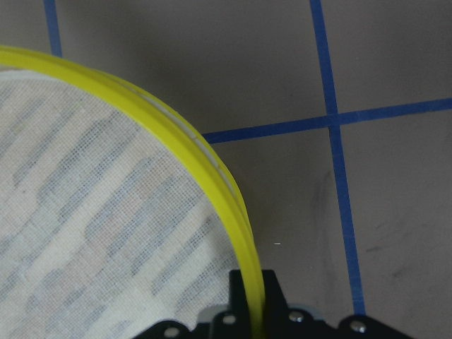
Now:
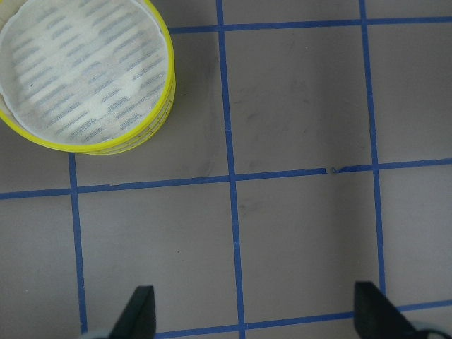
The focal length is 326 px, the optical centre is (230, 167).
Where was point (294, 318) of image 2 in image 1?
out of view
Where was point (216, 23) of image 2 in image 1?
[323, 113]
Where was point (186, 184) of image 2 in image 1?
out of view
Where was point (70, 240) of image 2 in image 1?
out of view
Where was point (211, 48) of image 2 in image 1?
[318, 157]
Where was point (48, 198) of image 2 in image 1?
out of view
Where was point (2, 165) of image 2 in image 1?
out of view
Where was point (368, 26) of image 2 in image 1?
out of view
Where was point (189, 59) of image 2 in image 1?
[281, 180]
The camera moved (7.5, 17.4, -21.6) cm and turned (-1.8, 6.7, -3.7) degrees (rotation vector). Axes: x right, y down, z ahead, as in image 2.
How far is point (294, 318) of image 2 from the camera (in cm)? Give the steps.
Match in image 1: out of view, so can't triangulate
Estimated depth ≈ 53.0 cm
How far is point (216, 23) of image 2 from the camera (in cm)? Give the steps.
Match in image 1: (323, 113)
Lens distortion: small
Without the rotation = (323, 113) rotated by (1.8, -6.7, 3.7) degrees = (287, 109)
Disparity in y = 109 − 23 = 86 px
Pixels from centre = 109 − 167 = -58 px
Depth = (focal length × move down − pixels from centre × move ahead) / disparity = (326 × 17.4 − (-58) × (-21.6)) / 86 = (5672.4 − 1252.8) / 86 = 4419.6 / 86 = 51.4 cm
